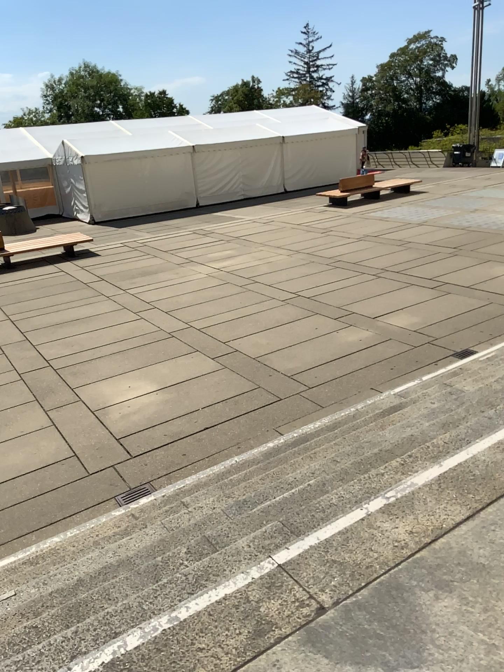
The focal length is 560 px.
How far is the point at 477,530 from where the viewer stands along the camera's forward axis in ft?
7.07

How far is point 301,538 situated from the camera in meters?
2.27

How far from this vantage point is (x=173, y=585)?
2.25 metres

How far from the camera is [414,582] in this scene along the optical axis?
1944 millimetres

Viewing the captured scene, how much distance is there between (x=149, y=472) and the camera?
4883mm

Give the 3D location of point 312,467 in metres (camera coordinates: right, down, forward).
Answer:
(0.38, 0.87, 3.47)

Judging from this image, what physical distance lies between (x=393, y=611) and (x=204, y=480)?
252cm

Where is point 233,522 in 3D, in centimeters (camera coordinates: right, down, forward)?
(-9, 97, 277)

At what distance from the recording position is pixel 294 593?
6.40 feet

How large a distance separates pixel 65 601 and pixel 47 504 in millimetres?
2206

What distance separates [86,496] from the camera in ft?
15.0

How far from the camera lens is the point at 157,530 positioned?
312 centimetres

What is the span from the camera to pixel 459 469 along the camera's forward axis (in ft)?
8.38

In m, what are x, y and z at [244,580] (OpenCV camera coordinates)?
(-0.02, 0.91, 2.02)

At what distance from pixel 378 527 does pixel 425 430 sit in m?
1.35
